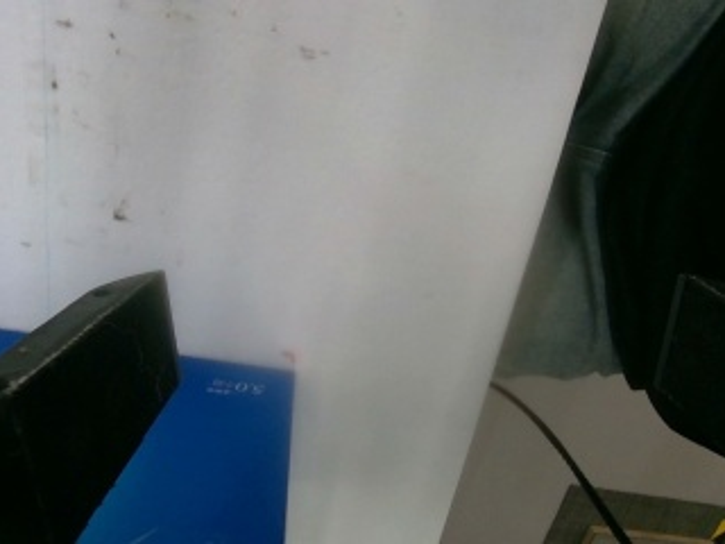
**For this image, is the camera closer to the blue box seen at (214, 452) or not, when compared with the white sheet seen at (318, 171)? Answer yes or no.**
Yes.

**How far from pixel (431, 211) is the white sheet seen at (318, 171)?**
Around 7.3 centimeters, point to point.

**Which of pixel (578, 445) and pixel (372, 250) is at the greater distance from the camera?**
Pixel (578, 445).

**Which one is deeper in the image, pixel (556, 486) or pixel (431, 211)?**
Pixel (556, 486), it's more distant.

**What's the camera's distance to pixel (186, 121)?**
Somewhere near 27.1 centimeters.

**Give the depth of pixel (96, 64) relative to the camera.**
It's roughly 25.8 centimeters from the lens.

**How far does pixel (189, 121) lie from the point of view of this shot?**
It's 27.1 centimeters away.

